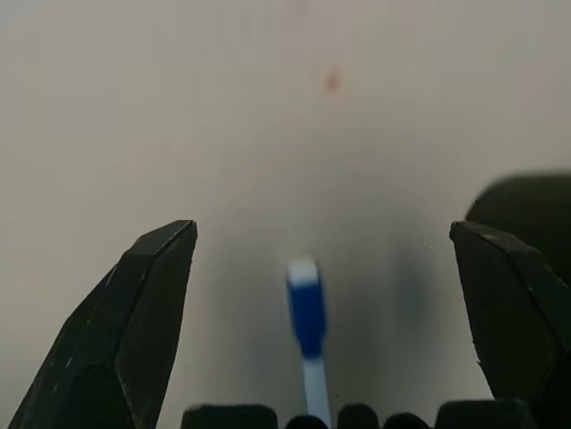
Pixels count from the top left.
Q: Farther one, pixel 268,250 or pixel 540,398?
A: Pixel 268,250
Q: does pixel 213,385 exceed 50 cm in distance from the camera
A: No
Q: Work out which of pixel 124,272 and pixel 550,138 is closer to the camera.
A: Pixel 124,272
